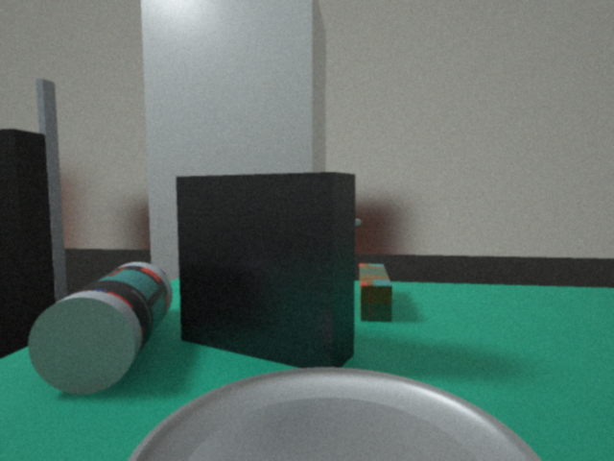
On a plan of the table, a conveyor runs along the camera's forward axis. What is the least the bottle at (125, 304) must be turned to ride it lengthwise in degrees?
8 degrees.
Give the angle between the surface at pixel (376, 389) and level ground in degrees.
25 degrees.
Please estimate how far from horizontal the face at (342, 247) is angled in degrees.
90 degrees.
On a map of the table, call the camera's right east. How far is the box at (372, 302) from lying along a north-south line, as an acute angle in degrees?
7 degrees.
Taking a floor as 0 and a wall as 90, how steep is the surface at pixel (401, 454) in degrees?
0 degrees.
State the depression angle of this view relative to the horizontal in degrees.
5 degrees.
